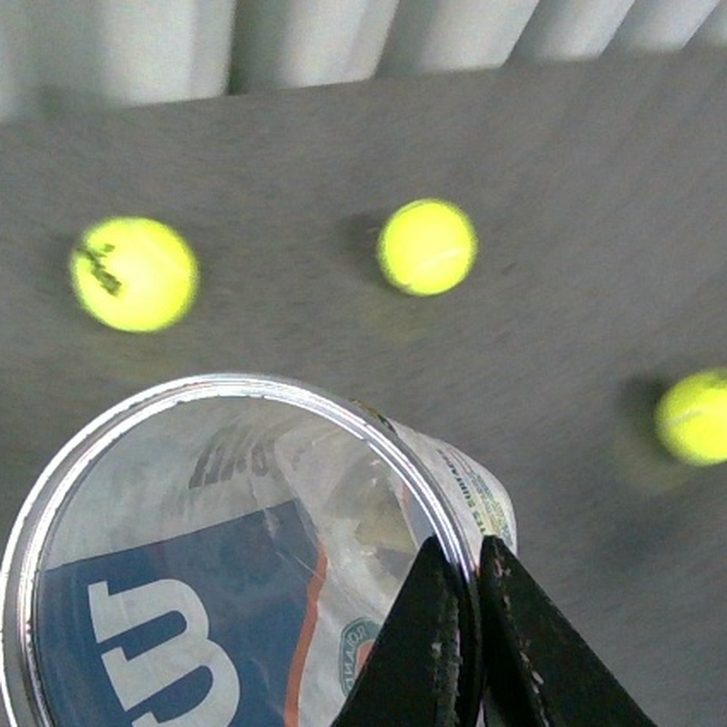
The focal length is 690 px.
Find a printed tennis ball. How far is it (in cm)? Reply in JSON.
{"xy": [132, 266], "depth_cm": 39.0}
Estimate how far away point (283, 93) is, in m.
0.57
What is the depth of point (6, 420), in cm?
39.3
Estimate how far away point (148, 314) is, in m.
0.40
